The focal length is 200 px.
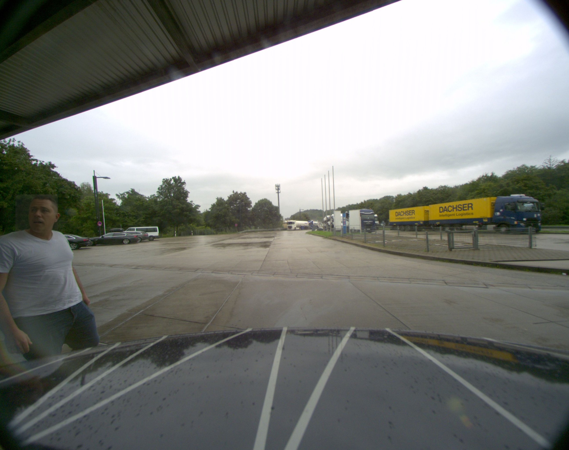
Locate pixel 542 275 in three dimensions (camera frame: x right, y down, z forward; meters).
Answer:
(7.08, 1.32, 5.51)

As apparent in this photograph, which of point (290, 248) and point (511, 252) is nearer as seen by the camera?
point (511, 252)

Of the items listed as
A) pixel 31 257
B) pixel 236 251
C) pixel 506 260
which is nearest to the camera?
pixel 31 257

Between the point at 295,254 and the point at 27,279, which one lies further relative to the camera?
the point at 295,254

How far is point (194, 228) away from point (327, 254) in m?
58.4

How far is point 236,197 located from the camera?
5820cm

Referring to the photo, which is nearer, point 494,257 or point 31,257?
point 31,257

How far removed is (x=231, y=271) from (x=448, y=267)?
7811 millimetres

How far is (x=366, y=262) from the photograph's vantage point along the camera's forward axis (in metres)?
8.39

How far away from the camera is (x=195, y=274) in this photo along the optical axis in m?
7.19

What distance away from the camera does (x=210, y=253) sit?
13.0 meters

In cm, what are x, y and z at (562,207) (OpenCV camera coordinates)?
(4211, -298, 3044)

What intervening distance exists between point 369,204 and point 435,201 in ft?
98.9

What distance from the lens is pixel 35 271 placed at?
1.40 meters

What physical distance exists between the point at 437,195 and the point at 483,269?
51.5 meters

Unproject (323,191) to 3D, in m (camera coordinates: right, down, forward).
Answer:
(6.85, -6.59, 36.60)

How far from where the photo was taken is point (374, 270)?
22.7ft

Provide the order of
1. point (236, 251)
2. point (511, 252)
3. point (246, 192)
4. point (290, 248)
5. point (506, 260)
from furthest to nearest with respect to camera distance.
1. point (246, 192)
2. point (290, 248)
3. point (236, 251)
4. point (511, 252)
5. point (506, 260)

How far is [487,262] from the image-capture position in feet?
23.3

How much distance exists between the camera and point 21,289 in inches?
53.1

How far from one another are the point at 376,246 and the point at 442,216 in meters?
22.3

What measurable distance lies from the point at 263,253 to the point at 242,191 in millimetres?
52577

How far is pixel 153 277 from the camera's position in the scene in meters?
6.97
